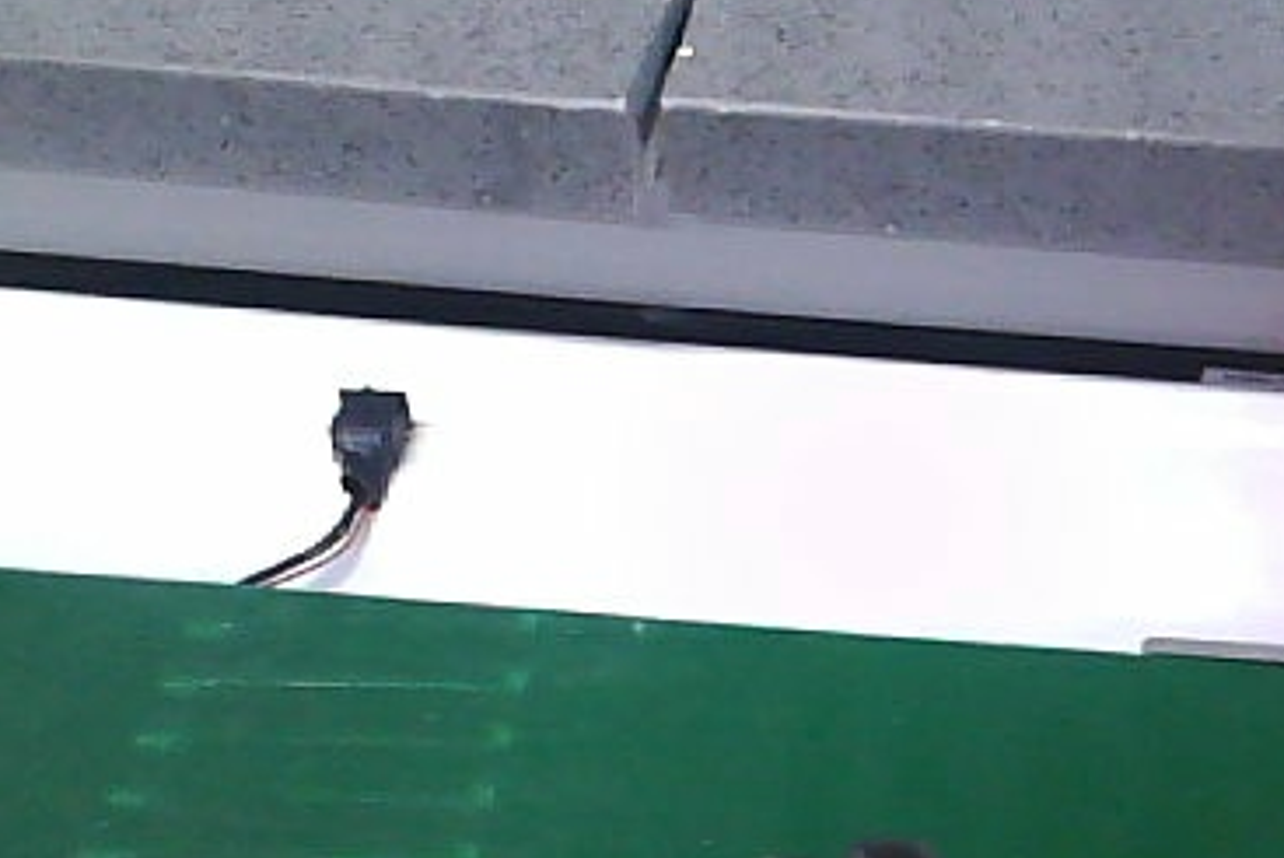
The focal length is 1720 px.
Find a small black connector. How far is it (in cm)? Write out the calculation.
Location: (372, 421)
Endpoints: (351, 496), (382, 392)
Size in pixels = sqrt((382 - 351)^2 + (496 - 392)^2) = 109 px
Actual size: about 3.3 cm
Depth = focal length * actual size / size in pixels = 1720 * 3.3 / 109 = 52.1 cm
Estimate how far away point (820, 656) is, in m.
0.382
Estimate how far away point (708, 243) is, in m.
0.541
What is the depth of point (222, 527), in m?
0.509
